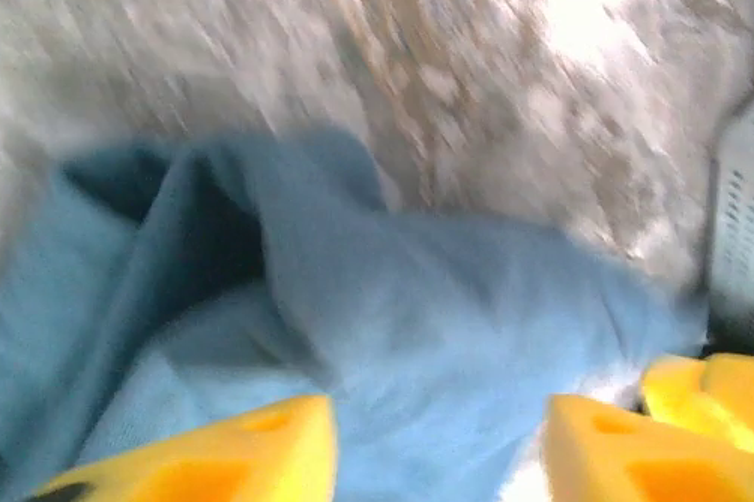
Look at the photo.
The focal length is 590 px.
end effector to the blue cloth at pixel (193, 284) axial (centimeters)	4.7
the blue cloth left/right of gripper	left
